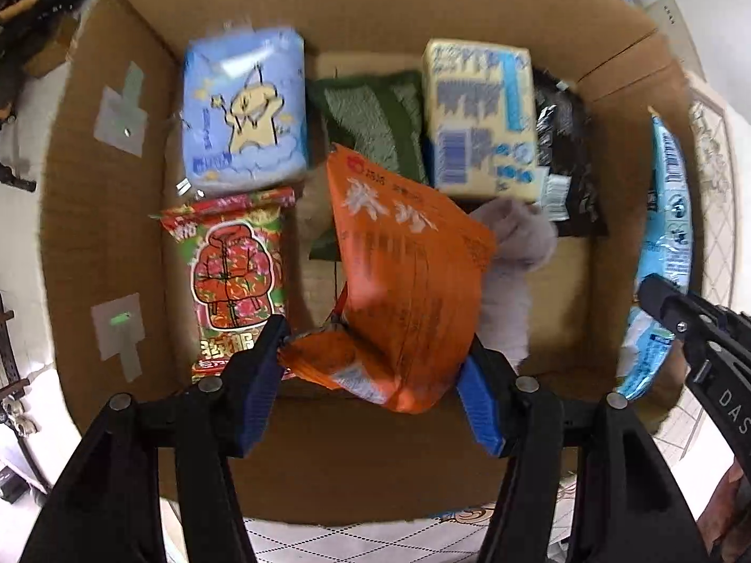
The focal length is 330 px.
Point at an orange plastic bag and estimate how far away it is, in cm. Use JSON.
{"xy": [416, 258], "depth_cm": 9.9}
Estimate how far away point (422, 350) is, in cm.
9.6
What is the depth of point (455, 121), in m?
0.159
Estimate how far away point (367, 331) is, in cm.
9.8
